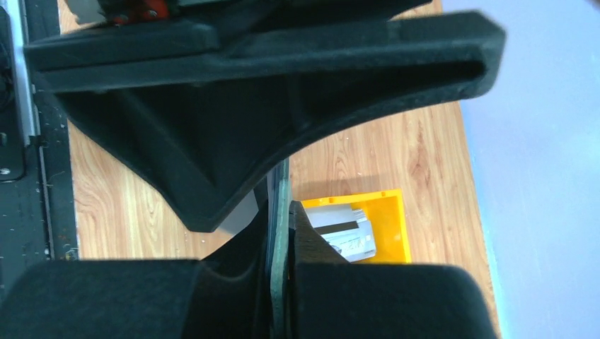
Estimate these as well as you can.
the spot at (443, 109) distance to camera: 25.1 inches
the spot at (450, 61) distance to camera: 2.0 inches
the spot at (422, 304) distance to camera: 1.2 inches
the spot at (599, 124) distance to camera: 18.4 inches
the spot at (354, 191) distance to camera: 20.4 inches
